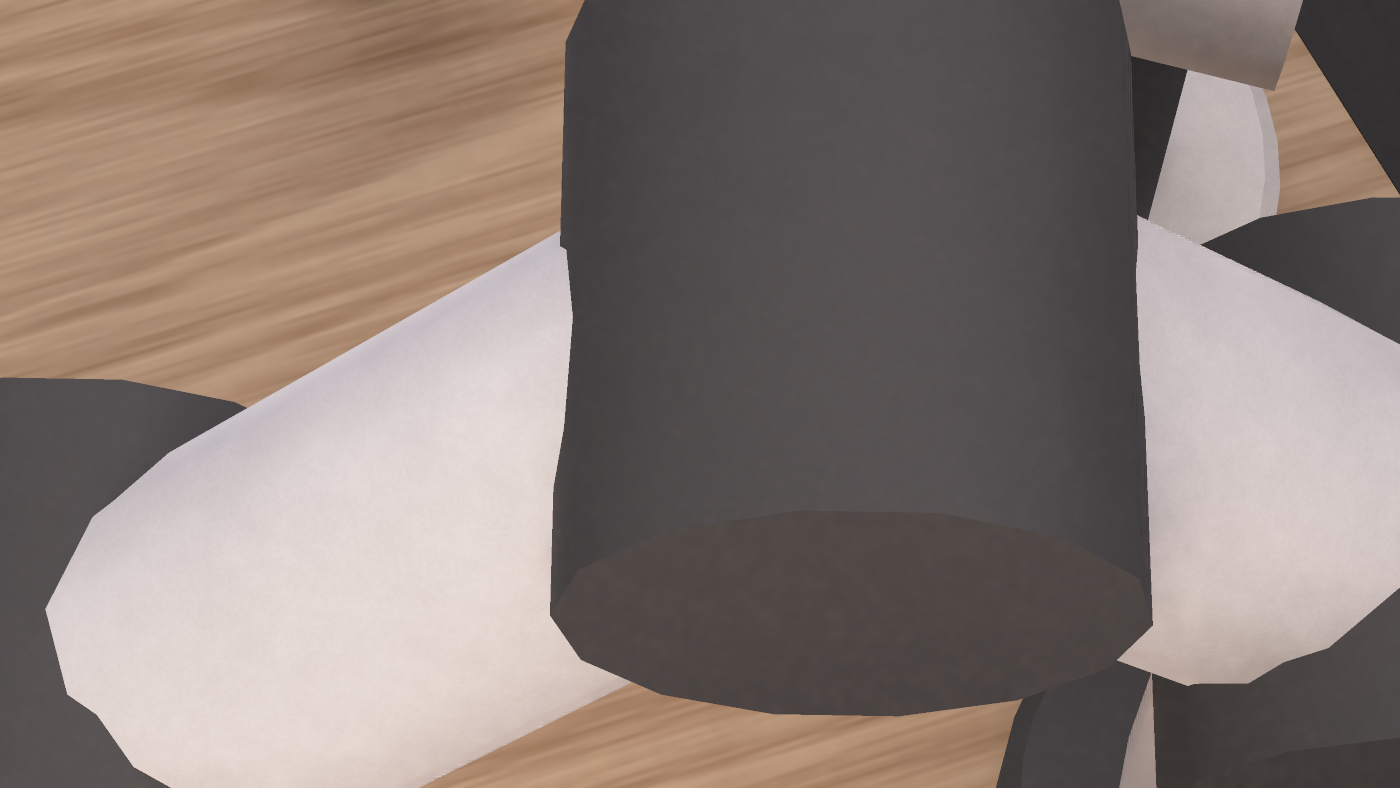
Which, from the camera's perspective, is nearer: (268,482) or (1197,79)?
(268,482)

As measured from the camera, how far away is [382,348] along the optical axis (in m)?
0.618

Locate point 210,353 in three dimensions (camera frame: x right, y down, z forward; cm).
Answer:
(-11.3, -0.9, 89.8)

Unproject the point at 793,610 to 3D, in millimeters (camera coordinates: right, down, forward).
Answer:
(14, 32, 576)

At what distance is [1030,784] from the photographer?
2.697 ft

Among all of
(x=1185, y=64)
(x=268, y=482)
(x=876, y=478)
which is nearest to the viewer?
(x=876, y=478)

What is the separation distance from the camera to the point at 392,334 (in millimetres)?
623

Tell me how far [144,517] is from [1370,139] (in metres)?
0.391

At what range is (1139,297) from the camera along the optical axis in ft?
1.954

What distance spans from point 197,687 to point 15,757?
3.3 centimetres

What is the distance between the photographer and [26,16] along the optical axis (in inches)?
36.72

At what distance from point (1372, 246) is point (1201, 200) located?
0.710 ft

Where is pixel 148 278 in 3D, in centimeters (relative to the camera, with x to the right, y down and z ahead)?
(-12.8, -2.7, 90.6)

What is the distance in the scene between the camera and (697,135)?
0.570 metres

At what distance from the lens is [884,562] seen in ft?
1.828

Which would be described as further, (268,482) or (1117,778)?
(1117,778)

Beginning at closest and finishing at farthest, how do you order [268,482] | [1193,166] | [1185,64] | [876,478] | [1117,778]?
[876,478] → [268,482] → [1185,64] → [1117,778] → [1193,166]

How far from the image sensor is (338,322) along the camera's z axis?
902 millimetres

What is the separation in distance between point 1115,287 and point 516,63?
372mm

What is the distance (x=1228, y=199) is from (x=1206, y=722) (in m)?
0.250

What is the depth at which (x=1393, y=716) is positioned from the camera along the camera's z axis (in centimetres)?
62.9
